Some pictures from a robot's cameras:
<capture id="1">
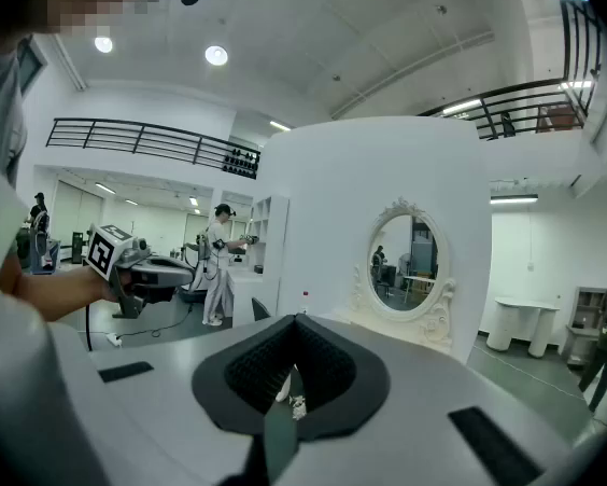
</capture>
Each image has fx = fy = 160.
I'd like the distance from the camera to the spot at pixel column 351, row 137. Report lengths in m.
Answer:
1.27 m.
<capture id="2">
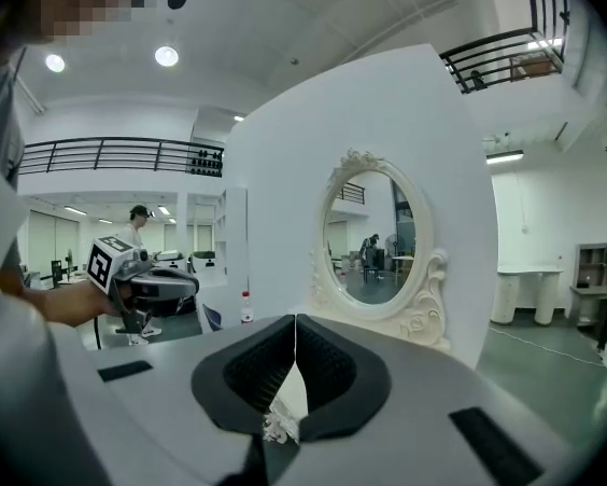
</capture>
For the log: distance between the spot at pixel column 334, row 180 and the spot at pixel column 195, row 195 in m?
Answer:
3.68 m.
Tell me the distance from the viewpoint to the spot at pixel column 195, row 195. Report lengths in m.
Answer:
3.21 m.
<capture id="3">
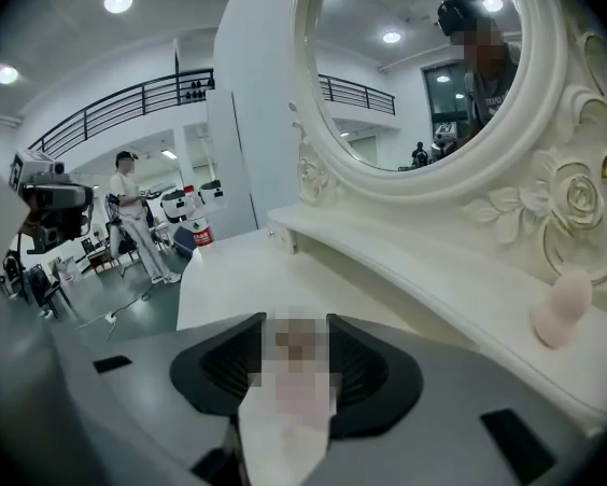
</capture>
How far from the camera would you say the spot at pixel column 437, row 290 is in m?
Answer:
0.13 m.
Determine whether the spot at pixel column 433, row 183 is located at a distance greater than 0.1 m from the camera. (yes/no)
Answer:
Yes.
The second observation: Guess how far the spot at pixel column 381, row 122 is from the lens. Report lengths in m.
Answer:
0.52 m.
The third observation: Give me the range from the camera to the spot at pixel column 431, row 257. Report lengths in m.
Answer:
0.18 m.
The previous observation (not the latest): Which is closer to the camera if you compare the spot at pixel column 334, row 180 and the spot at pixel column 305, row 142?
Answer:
The spot at pixel column 334, row 180.
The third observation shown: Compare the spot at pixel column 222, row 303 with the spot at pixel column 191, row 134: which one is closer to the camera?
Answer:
The spot at pixel column 222, row 303.
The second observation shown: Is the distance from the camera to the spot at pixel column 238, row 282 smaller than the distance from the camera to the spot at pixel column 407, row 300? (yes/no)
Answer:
No.
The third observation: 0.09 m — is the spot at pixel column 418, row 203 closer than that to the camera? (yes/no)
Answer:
No.
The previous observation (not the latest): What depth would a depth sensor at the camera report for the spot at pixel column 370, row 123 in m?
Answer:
0.56 m.
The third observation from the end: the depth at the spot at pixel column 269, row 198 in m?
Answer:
2.11 m.
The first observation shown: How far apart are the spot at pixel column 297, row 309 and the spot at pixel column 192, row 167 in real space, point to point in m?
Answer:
3.75 m.
